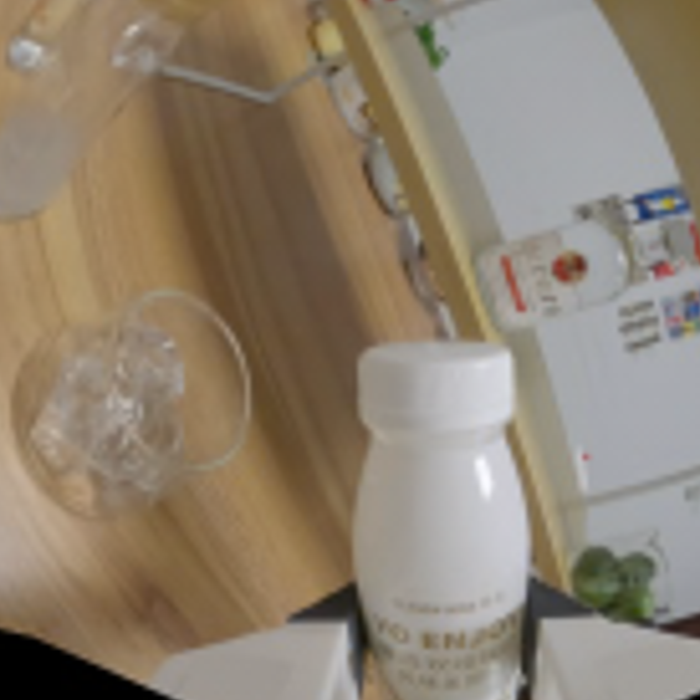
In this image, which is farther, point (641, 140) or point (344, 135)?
point (641, 140)

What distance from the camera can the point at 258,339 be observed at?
30.3 centimetres

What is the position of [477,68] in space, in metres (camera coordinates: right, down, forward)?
(0.523, -1.306, 1.696)

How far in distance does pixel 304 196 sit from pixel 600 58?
1922mm

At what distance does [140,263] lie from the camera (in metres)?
0.228

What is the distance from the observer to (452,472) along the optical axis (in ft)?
0.280

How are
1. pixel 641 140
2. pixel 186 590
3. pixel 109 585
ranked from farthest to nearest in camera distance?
pixel 641 140 > pixel 186 590 > pixel 109 585

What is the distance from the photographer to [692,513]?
5.777ft

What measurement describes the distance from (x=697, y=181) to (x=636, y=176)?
1754 mm

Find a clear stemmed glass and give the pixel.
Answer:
(109, 406)

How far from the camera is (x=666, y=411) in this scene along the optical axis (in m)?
1.720

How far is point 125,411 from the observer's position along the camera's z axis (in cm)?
12.3

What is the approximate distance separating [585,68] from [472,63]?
0.520 meters

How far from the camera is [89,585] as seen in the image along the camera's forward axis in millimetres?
145

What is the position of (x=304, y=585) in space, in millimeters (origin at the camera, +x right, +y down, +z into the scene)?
(-35, 149, 258)

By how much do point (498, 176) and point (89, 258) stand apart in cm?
192.5

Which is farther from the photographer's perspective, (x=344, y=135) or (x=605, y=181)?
(x=605, y=181)

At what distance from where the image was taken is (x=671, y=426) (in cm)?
172.2
